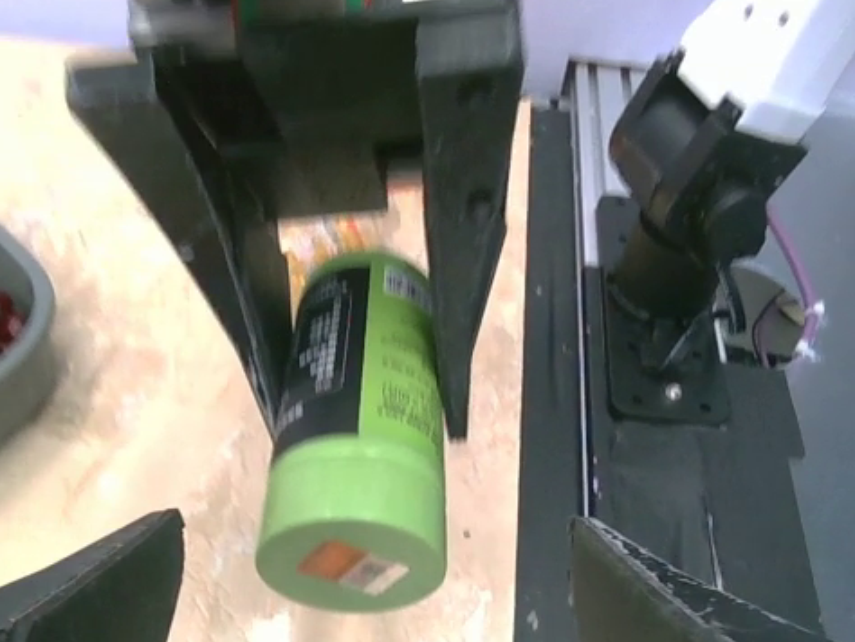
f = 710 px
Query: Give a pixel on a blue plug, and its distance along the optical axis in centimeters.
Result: I don't see any blue plug in this image.
Query: what length is the bottle
Result: 11.2cm
